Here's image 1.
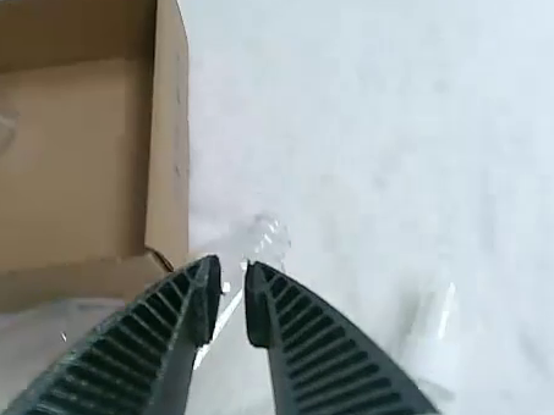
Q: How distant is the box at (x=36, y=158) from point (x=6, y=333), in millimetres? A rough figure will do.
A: 119mm
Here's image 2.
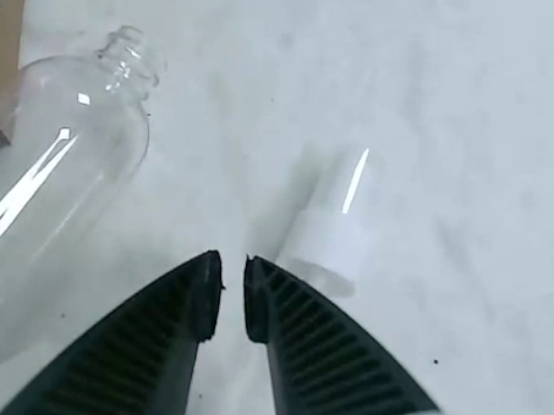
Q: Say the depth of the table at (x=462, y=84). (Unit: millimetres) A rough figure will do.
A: 204mm
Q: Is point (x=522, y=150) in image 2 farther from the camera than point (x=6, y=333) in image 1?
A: No
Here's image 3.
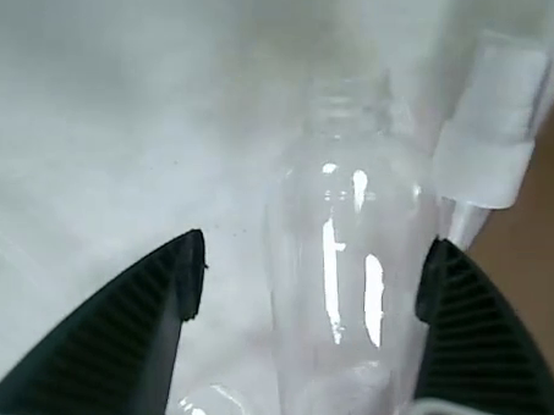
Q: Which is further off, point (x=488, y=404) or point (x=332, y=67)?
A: Point (x=332, y=67)
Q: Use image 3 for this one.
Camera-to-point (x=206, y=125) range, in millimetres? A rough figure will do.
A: 146mm
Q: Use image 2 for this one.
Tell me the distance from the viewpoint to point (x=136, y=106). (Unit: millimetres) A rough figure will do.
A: 184mm
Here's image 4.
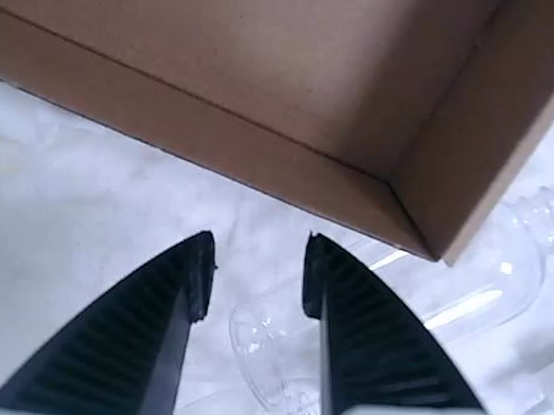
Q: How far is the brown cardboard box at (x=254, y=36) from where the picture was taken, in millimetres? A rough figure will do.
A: 172mm
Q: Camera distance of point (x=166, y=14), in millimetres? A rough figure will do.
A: 169mm
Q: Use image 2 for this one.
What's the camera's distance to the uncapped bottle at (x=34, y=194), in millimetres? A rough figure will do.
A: 169mm
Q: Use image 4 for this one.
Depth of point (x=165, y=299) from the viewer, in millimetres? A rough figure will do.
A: 114mm
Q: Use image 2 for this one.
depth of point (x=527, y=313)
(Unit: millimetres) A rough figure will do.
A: 180mm
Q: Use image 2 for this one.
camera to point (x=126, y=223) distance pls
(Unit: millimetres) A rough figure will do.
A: 173mm
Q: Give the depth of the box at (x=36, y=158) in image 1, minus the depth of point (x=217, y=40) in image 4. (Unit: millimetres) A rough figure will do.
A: 175mm
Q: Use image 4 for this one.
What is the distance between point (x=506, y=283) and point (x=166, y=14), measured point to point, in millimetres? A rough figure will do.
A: 152mm
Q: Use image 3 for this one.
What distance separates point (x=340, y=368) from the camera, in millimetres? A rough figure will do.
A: 195mm
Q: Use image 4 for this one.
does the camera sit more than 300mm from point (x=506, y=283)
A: No
